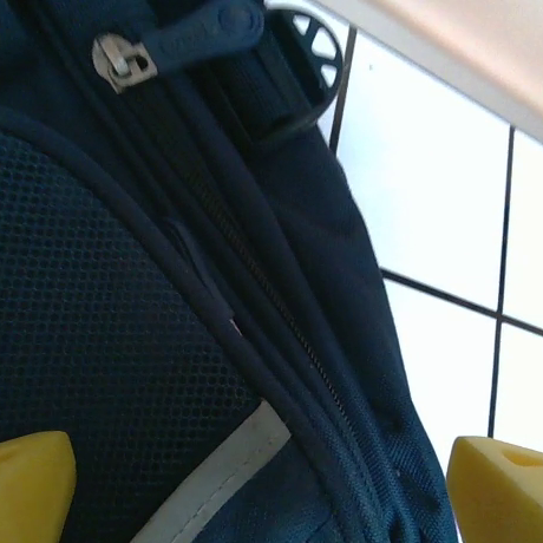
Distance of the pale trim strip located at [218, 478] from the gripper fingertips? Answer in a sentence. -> The distance from the fingertips to the pale trim strip located at [218, 478] is 0.011 m.
